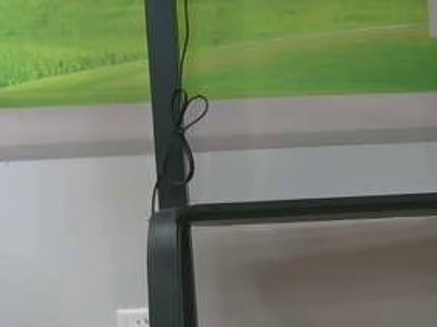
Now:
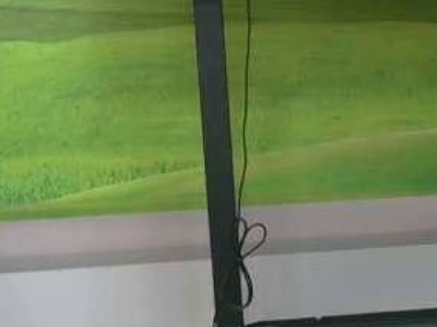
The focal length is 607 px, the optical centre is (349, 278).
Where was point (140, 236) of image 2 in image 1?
[88, 128]
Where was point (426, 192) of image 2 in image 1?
[382, 90]
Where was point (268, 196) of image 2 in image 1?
[219, 89]
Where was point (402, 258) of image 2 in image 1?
[356, 156]
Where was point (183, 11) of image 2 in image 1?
out of view
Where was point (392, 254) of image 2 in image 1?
[347, 153]
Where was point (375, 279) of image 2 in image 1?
[329, 178]
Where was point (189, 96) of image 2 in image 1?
out of view
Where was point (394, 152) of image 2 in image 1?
[348, 48]
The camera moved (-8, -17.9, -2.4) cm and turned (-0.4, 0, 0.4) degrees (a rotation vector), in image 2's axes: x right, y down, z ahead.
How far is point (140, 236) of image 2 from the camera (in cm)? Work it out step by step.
In image 1: (88, 128)
Lens distortion: small
Corrected for the turn = (88, 128) rotated by (0.4, 0, -0.4) degrees = (86, 125)
Disparity in y = 125 - 236 = -111 px
Pixels from centre = 125 - 278 = -153 px
Depth = (focal length * move down - pixels from centre * move ahead) / disparity = (607 * (-17.9) - (-153) * (-2.4)) / (-111) = (-10865.3 - 367.2) / (-111) = -11232.5 / (-111) = 101.2 cm
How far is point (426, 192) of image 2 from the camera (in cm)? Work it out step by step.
In image 1: (382, 90)
Lens distortion: small
Corrected for the turn = (382, 90) rotated by (0.4, 0, -0.4) degrees = (381, 85)
Disparity in y = 85 - 192 = -107 px
Pixels from centre = 85 - 278 = -193 px
Depth = (focal length * move down - pixels from centre * move ahead) / disparity = (607 * (-17.9) - (-193) * (-2.4)) / (-107) = (-10865.3 - 463.2) / (-107) = -11328.5 / (-107) = 105.9 cm
